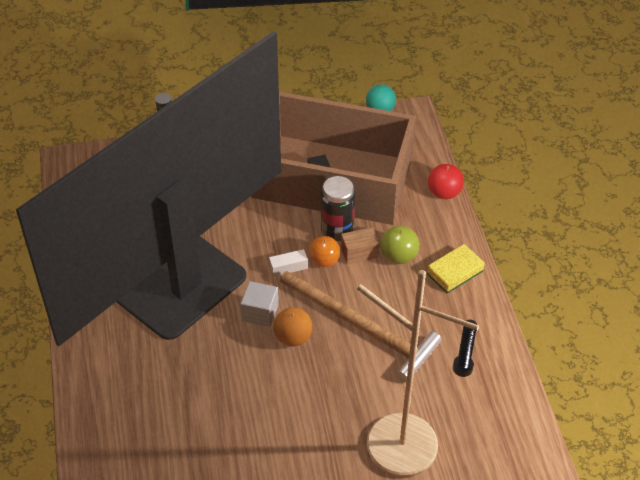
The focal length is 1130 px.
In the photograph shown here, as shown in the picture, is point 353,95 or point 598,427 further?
point 353,95

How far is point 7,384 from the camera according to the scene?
9.906ft

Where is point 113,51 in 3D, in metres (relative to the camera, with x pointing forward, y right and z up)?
(3.914, -0.717, 0.655)

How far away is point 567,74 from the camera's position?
3845mm

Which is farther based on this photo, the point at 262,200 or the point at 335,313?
the point at 262,200

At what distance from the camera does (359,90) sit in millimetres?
3788

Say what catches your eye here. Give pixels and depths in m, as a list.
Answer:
- bolt [465,352]: 1.660 m
- cube [259,304]: 2.078 m

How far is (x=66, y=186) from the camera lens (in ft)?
5.735

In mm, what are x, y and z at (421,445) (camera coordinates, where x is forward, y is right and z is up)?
(1934, 174, -353)

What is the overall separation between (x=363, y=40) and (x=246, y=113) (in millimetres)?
2006

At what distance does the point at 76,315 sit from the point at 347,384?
0.495 m

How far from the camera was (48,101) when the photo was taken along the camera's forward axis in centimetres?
374.6

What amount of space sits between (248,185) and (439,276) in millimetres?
406

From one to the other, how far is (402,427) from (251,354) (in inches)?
13.24

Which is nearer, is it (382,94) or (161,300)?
(161,300)

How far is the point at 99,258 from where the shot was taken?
1915 mm

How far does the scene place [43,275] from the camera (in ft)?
5.973

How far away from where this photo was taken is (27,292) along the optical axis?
3.223 metres
